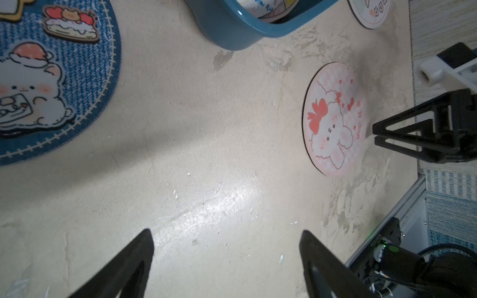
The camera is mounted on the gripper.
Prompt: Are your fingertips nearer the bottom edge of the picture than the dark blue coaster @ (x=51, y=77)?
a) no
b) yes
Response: b

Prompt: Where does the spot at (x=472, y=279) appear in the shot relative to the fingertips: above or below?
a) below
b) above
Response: a

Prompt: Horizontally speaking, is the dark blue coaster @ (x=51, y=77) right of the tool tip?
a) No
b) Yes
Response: a

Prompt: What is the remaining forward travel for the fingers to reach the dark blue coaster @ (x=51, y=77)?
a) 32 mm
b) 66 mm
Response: b

